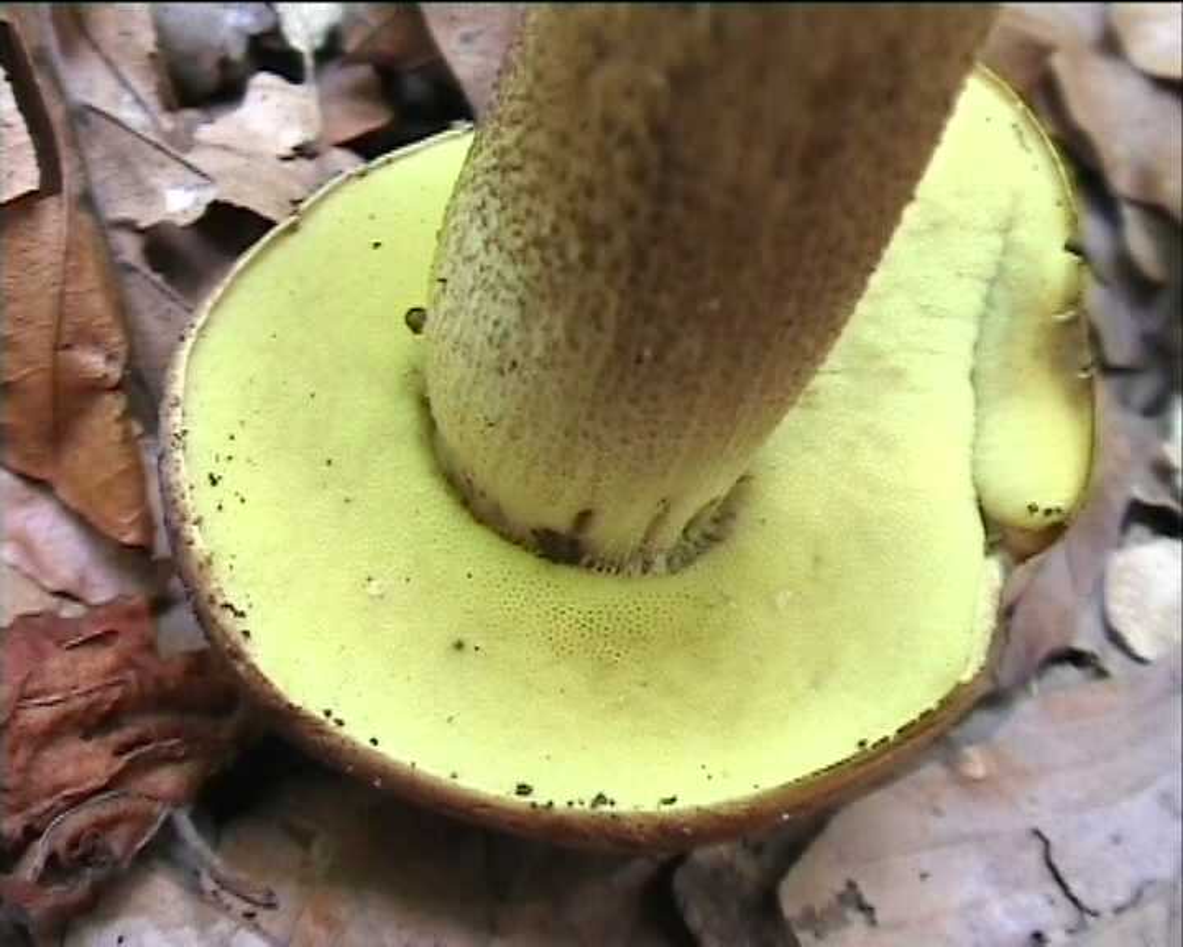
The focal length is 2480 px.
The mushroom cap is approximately 0.089 m in width.
